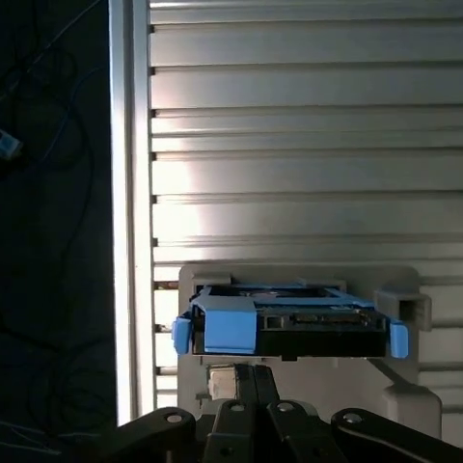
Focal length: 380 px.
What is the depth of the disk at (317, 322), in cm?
18.8
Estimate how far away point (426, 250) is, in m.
0.35
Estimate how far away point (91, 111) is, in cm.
117.4
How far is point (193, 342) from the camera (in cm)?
19.8
